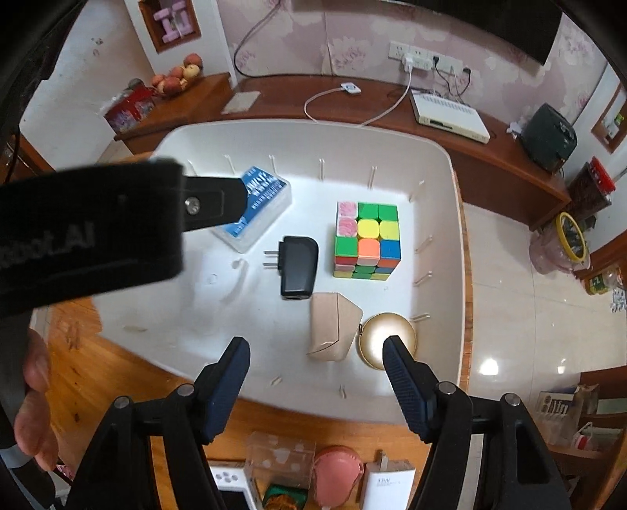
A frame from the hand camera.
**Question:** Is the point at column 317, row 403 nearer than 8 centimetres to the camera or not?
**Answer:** No

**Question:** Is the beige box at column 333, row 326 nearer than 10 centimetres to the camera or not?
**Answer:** No

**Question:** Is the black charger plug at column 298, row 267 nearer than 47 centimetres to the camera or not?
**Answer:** Yes

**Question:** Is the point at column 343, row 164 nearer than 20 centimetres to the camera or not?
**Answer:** No

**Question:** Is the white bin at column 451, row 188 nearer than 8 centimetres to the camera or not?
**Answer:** No

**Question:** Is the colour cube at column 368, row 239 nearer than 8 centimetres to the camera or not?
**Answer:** No

